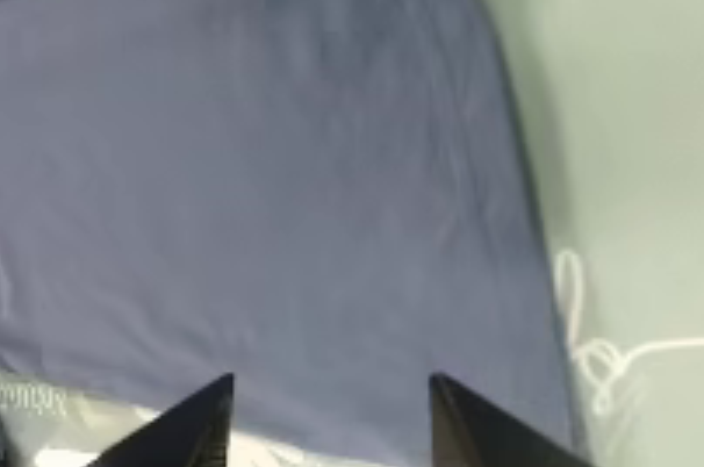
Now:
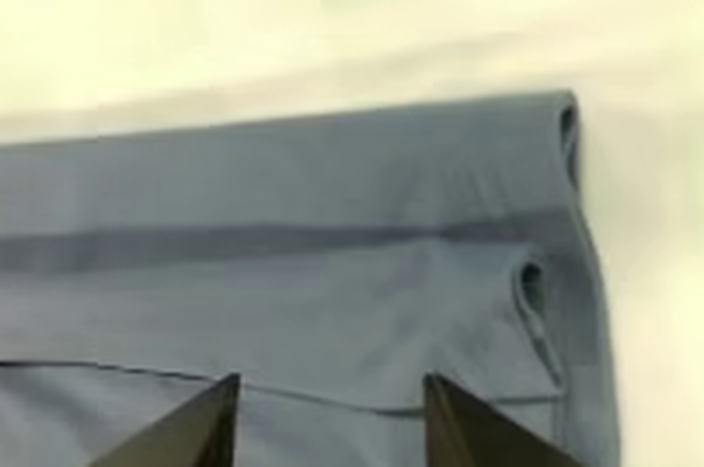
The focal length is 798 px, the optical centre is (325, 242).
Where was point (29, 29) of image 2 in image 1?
out of view
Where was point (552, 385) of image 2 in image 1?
out of view
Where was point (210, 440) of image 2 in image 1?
on the gripper
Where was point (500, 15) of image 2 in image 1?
out of view
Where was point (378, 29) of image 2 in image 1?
out of view
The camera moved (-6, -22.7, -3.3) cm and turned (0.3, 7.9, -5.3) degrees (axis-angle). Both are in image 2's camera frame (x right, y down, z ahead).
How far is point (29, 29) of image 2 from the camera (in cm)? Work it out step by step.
Match in image 1: out of view, so can't triangulate
Depth by eye ≈ 28.6 cm
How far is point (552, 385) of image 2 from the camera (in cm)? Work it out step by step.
Match in image 1: out of view, so can't triangulate
Depth by eye ≈ 19.9 cm
